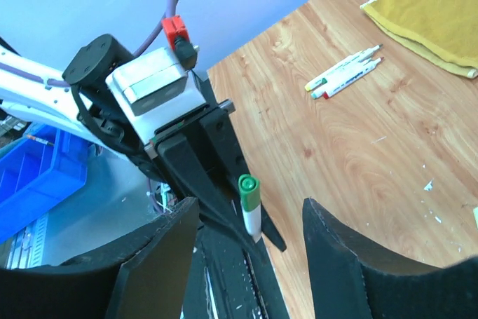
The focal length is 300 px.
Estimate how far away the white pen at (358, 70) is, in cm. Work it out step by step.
True span ≈ 10.6 cm
Edge pixels: (323, 94), (379, 57)
Apparent span = √((379 − 323)² + (94 − 57)²) = 67 px
Distance = focal length × true span ÷ apparent span = 300 × 10.6 ÷ 67 = 47.5 cm
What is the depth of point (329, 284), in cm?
9.0
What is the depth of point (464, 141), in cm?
37.2
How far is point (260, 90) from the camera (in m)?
0.58
